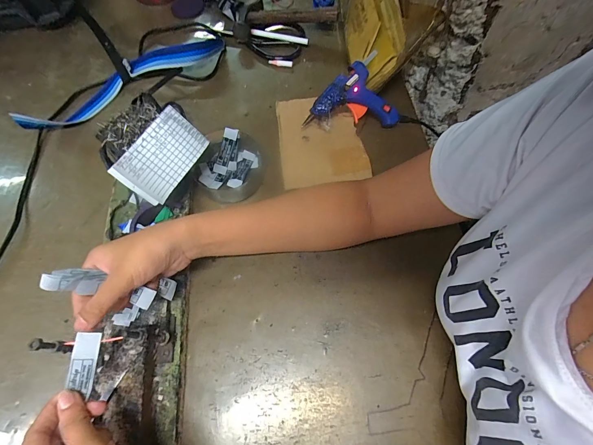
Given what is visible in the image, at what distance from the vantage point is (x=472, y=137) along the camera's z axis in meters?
0.234

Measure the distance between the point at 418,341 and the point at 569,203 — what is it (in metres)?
0.223

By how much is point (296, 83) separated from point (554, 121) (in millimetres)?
407

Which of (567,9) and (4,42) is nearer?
(567,9)

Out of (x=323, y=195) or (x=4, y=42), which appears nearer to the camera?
(x=323, y=195)

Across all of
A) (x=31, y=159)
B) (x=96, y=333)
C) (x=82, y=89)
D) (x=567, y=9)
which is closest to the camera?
(x=96, y=333)

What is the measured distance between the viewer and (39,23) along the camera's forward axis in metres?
0.580

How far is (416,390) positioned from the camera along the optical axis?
12.70 inches

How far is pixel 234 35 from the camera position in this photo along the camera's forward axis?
1.820 feet

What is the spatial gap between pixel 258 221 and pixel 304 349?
0.158m

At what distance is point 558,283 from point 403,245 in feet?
0.635

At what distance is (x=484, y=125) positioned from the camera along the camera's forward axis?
0.228m

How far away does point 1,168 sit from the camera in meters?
0.459

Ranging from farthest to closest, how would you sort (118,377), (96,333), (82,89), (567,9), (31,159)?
(82,89)
(31,159)
(567,9)
(118,377)
(96,333)

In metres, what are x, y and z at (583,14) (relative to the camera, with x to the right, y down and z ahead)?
(0.352, -0.255, 0.365)

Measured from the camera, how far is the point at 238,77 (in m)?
0.527

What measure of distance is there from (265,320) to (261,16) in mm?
537

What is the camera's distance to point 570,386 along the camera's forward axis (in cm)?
17.1

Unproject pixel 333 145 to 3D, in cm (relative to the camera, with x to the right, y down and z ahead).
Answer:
(5.6, -11.8, 45.4)

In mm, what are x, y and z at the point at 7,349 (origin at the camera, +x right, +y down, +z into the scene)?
(-338, 149, 348)

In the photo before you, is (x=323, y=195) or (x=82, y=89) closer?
(x=323, y=195)

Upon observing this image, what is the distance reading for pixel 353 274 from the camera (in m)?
0.376

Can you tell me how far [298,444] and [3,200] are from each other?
51.8 cm
